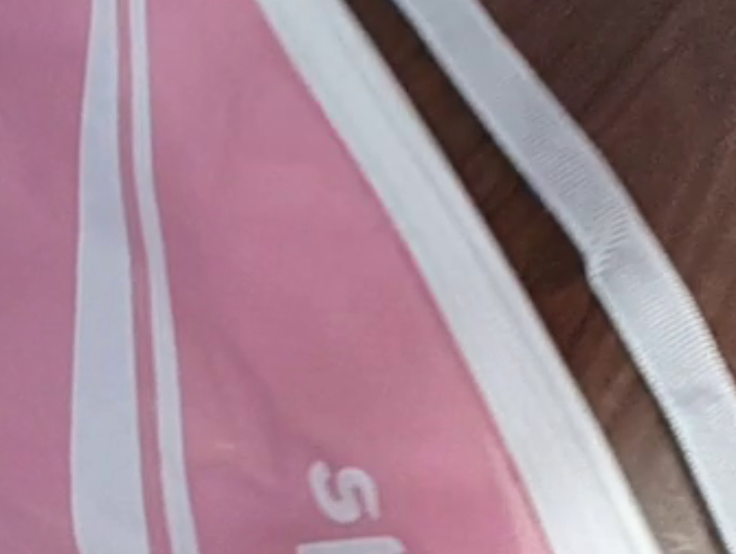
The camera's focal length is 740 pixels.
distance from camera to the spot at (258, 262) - 14 cm.
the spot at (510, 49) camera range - 16 cm.
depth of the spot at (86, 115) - 14 cm.
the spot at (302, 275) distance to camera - 14 cm.
